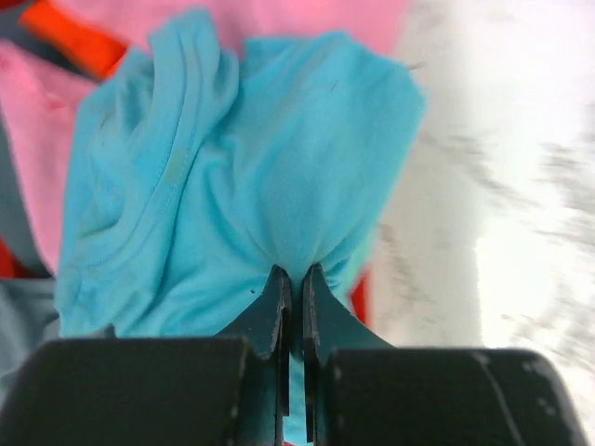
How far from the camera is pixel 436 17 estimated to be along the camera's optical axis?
0.296 meters

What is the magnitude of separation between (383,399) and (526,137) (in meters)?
0.331

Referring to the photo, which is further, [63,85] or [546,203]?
[546,203]

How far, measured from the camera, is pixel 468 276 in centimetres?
31.4

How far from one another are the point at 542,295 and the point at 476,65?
7.92 inches

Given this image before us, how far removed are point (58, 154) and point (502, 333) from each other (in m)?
0.384

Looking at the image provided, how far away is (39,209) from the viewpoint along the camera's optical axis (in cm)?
26.1

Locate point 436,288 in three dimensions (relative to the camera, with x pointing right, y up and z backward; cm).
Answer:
(11.7, -5.6, -31.9)

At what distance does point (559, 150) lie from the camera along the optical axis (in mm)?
293

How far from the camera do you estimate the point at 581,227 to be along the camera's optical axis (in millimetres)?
297

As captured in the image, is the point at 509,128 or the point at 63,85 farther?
the point at 509,128

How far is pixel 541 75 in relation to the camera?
0.950 ft

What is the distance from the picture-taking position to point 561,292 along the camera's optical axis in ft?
0.999

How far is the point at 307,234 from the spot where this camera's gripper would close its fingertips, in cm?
1.5

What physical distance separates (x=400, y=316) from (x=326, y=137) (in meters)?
0.215

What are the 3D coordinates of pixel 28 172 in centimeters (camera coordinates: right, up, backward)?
(-19.7, 3.7, -25.9)

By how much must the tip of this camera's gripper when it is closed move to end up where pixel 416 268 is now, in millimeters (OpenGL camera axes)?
(101, -20, -170)

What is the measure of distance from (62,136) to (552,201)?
384mm

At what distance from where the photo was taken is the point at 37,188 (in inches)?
10.26

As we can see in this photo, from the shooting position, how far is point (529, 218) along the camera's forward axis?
0.302 metres

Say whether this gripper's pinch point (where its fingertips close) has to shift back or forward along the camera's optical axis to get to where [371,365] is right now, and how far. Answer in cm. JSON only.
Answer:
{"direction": "back", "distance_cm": 11.7}

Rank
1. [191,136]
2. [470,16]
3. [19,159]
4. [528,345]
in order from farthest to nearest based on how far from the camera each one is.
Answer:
[528,345]
[470,16]
[19,159]
[191,136]

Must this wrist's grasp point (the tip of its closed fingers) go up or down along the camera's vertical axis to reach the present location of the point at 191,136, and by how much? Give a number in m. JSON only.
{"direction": "up", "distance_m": 0.062}

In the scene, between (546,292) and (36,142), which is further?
(546,292)

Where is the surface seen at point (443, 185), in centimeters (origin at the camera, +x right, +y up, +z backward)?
(12.0, 3.3, -30.9)

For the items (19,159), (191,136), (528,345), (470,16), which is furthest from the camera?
(528,345)

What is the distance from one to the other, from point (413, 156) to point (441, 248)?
0.083 metres
